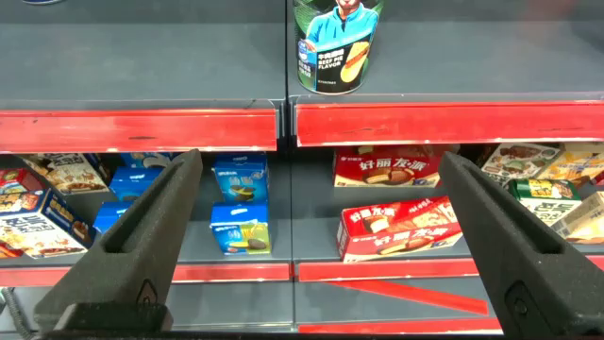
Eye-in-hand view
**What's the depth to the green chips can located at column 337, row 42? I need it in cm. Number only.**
26

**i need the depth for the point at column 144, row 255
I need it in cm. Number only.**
8

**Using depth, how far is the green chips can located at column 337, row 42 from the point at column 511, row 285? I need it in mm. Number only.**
231

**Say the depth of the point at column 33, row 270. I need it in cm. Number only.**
60

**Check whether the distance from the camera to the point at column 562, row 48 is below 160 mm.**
no

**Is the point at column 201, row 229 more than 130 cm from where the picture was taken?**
no

